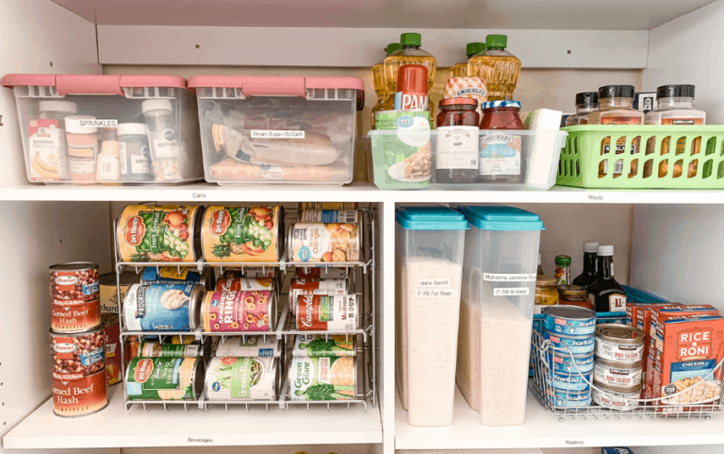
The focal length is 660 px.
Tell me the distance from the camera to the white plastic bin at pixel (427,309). It's about 81.3 centimeters away.
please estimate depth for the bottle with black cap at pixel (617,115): Estimated at 85.0 centimeters.
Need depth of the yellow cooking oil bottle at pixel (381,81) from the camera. About 97.8 centimeters from the camera.
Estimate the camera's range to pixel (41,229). The depth is 89.6 centimeters.
